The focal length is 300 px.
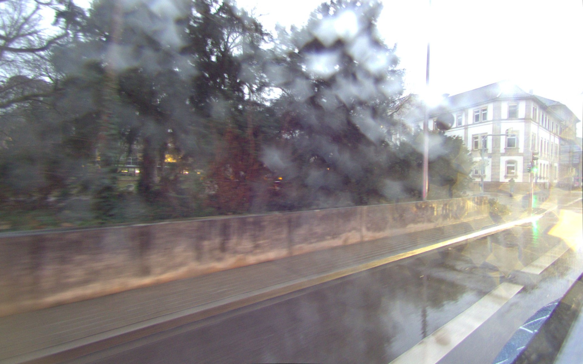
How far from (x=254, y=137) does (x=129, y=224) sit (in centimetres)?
335

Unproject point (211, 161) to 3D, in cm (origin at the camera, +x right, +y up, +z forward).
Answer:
(-170, 36, 675)

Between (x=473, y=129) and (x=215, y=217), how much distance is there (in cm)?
4927

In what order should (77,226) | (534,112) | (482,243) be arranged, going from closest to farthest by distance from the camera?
(77,226) → (482,243) → (534,112)

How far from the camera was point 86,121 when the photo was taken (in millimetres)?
9216

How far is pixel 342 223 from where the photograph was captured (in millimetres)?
6306

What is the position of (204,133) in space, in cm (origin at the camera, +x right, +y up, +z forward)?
(-207, 110, 754)

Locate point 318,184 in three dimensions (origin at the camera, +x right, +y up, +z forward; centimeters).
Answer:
(97, -18, 949)

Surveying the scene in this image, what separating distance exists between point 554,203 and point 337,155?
19.2 m

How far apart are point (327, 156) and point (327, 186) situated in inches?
35.1

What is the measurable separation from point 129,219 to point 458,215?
390 inches

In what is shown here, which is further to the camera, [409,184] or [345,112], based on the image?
[409,184]

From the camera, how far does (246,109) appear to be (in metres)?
7.84

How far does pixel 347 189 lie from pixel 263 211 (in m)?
3.67

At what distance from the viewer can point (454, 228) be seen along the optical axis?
8.98 m

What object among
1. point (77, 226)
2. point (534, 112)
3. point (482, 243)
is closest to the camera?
point (77, 226)

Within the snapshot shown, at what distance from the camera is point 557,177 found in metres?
51.8

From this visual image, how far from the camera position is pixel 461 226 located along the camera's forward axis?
379 inches

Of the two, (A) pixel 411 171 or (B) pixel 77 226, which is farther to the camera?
(A) pixel 411 171

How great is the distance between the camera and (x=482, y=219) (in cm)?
1111

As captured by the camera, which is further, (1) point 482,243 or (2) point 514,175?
(2) point 514,175

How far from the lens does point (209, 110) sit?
1151 centimetres

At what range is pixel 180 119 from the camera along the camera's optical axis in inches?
370
